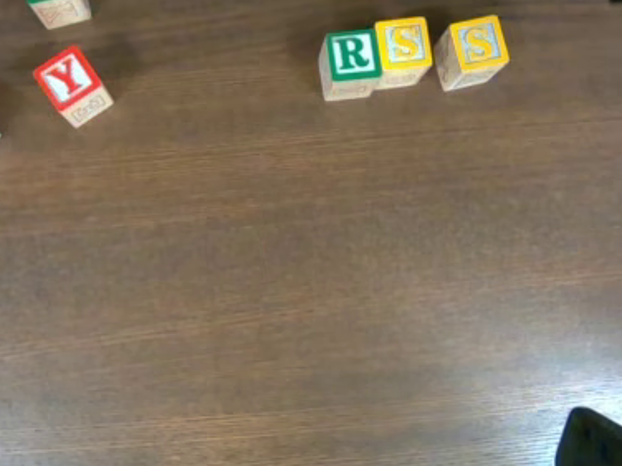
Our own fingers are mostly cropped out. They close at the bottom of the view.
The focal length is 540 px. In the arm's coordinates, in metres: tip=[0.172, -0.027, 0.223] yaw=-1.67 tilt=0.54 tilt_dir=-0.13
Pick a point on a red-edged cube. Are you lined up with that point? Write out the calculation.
Red-edged cube: pixel (70, 81)
Where the gripper would land: (253, 348)
Error right in the picture ≈ -0.106 m
Error up in the picture ≈ 0.153 m
Picture right, in the arm's axes = (cos(yaw), sin(yaw)) = (cos(-1.67), sin(-1.67)) = (-0.099, -0.995)
Picture up, in the arm's axes = (-sin(yaw), cos(yaw)) = (0.995, -0.099)
Move = error right · picture right + error up · picture up = -0.106 · (-0.099, -0.995) + 0.153 · (0.995, -0.099) = (0.163, 0.090) m
Goal = tip + move = (0.172, -0.027) + (0.163, 0.090) = (0.335, 0.063) m
Distance to move = √(0.163² + 0.090²) = 0.186 m
Lined up (within 0.02 m)? 0.186 ≥ 0.02, so no
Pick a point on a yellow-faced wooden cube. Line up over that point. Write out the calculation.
Yellow-faced wooden cube: pixel (404, 47)
Where the gripper would land: (253, 348)
Error right in the picture ≈ 0.088 m
Error up in the picture ≈ 0.178 m
Picture right, in the arm's axes = (cos(yaw), sin(yaw)) = (cos(-1.67), sin(-1.67)) = (-0.099, -0.995)
Picture up, in the arm's axes = (-sin(yaw), cos(yaw)) = (0.995, -0.099)
Move = error right · picture right + error up · picture up = 0.088 · (-0.099, -0.995) + 0.178 · (0.995, -0.099) = (0.168, -0.105) m
Goal = tip + move = (0.172, -0.027) + (0.168, -0.105) = (0.340, -0.132) m
Distance to move = √(0.168² + (-0.105)²) = 0.198 m
Already lined up (within 0.02 m)? 0.198 ≥ 0.02, so no
